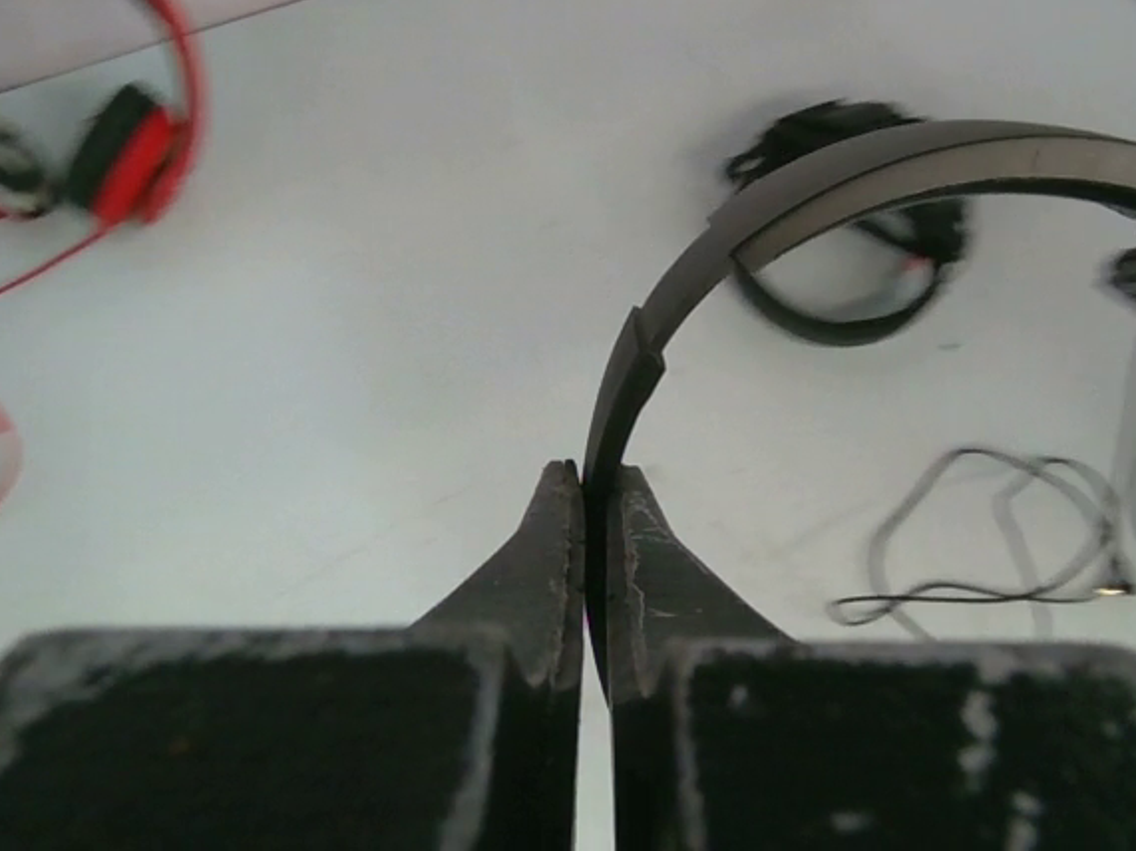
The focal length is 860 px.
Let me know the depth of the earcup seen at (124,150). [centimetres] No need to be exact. About 50cm
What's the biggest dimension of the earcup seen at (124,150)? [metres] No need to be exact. About 0.08m
